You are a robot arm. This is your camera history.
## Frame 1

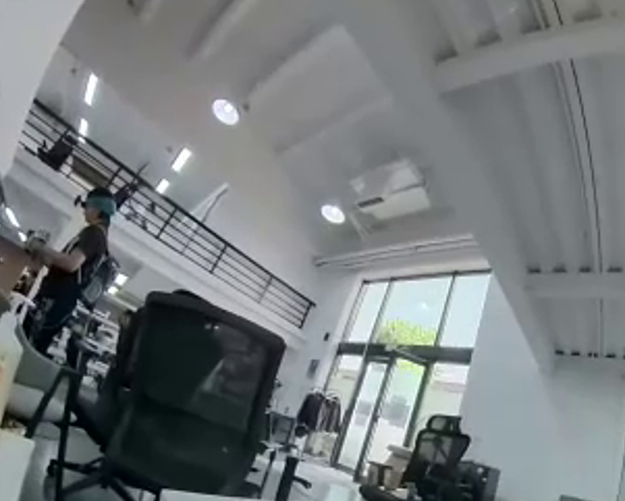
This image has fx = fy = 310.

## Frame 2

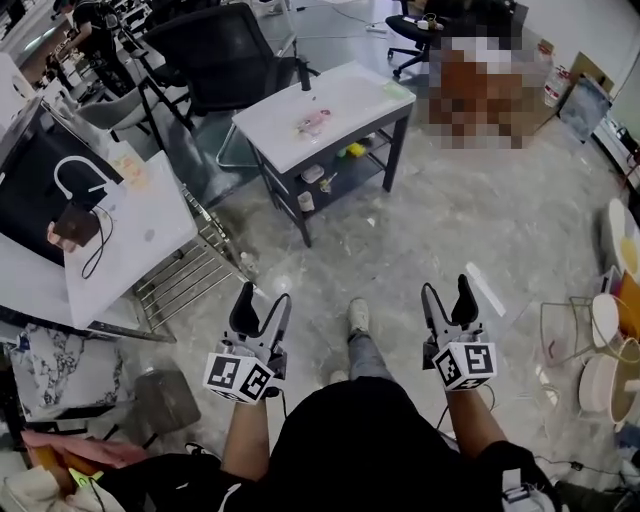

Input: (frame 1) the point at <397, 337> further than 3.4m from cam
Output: Yes.
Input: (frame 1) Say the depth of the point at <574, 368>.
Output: It's about 2.93m away.
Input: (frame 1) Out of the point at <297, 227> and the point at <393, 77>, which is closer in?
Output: The nearer one is the point at <393, 77>.
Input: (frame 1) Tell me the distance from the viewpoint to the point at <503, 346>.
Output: It's about 3.89m away.
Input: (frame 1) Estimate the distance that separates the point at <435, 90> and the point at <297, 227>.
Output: Somewhere around 6.71m.
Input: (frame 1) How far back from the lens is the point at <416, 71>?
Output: It's 1.49m away.
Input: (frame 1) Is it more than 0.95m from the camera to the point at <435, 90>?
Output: Yes.
